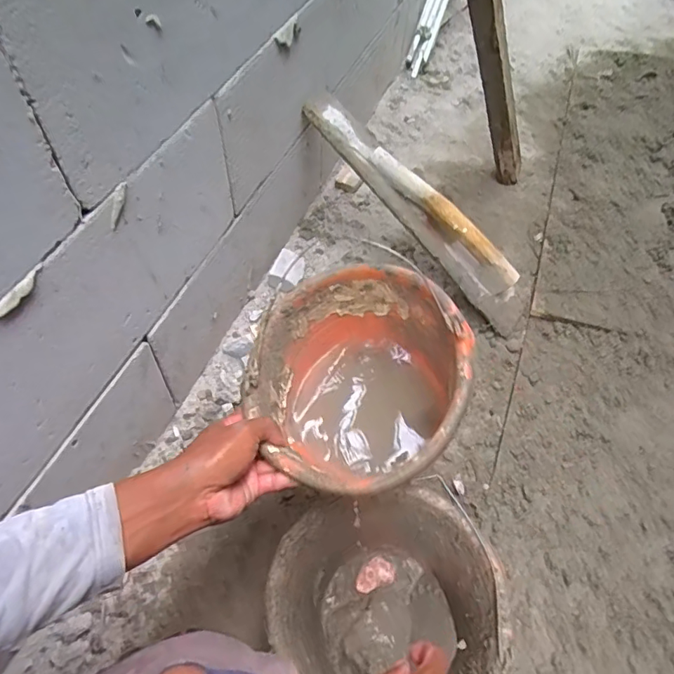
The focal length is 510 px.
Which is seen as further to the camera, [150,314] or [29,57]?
[150,314]

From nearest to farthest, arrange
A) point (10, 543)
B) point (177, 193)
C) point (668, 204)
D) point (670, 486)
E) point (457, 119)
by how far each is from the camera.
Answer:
point (10, 543) < point (177, 193) < point (670, 486) < point (668, 204) < point (457, 119)

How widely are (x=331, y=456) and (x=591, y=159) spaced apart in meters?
1.092

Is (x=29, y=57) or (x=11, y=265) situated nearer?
(x=29, y=57)

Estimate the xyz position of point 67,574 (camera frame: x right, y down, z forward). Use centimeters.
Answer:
(-19.6, 17.3, 36.9)

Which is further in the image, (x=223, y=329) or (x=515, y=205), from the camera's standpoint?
(x=515, y=205)

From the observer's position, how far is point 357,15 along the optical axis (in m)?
1.007

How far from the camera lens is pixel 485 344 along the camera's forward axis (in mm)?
960

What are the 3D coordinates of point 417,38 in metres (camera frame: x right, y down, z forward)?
(0.237, -0.881, 1.496)

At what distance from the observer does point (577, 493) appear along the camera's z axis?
0.756 m

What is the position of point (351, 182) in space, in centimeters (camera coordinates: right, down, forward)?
(3.3, -35.5, 117.0)

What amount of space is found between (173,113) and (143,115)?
0.048m

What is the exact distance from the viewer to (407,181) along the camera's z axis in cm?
91.6

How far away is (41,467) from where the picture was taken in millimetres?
546

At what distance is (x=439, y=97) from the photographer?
1473 millimetres

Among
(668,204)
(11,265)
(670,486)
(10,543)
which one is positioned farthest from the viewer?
(668,204)

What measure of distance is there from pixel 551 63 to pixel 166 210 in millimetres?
1486

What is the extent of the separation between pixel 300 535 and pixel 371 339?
0.247 meters

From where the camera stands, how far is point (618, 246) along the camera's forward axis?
3.455 ft

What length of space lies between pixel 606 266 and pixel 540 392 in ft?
1.112

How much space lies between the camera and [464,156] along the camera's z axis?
130.6cm

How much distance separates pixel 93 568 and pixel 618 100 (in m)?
1.662

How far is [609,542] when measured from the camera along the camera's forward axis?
71.1cm
